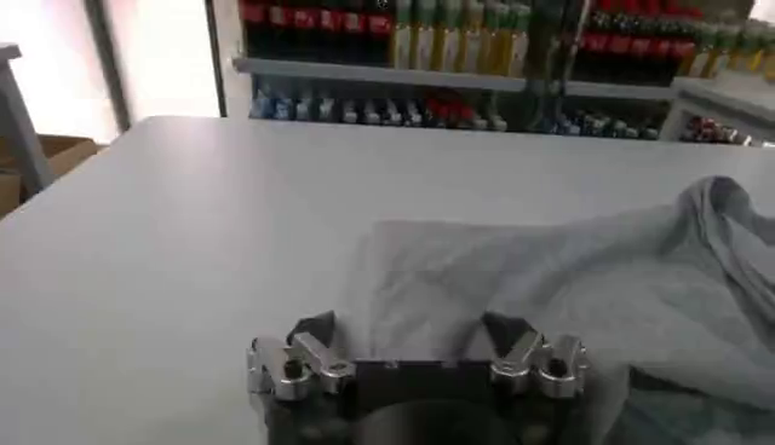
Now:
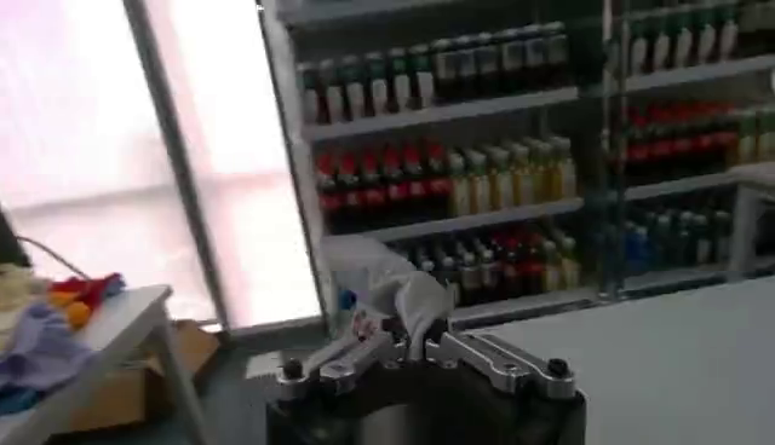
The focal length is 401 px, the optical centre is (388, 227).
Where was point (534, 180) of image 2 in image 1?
[483, 45]
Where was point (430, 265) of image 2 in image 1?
[353, 116]
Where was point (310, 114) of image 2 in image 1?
out of view
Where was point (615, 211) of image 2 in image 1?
[554, 103]
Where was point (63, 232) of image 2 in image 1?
out of view
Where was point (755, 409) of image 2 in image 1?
[583, 211]
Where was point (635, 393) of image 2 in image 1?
[477, 187]
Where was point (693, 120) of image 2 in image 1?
[660, 19]
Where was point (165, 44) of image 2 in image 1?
out of view
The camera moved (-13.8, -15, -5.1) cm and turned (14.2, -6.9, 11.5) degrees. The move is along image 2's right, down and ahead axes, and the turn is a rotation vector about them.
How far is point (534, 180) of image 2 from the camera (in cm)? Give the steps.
Match in image 1: (483, 45)
Lens distortion: small
Corrected for the turn = (483, 45) rotated by (-14.2, 6.9, -11.5) degrees = (498, 132)
Disparity in y = 132 - 180 = -48 px
Pixels from centre = 132 - 227 = -95 px
Depth = (focal length * move down - pixels from centre * move ahead) / disparity = (401 * (-15) - (-95) * (-5.1)) / (-48) = (-6015 - 484.5) / (-48) = -6499.5 / (-48) = 135.4 cm
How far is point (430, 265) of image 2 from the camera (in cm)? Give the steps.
Match in image 1: (353, 116)
Lens distortion: small
Corrected for the turn = (353, 116) rotated by (-14.2, 6.9, -11.5) degrees = (391, 222)
Disparity in y = 222 - 265 = -43 px
Pixels from centre = 222 - 227 = -5 px
Depth = (focal length * move down - pixels from centre * move ahead) / disparity = (401 * (-15) - (-5) * (-5.1)) / (-43) = (-6015 - 25.5) / (-43) = -6040.5 / (-43) = 140.5 cm
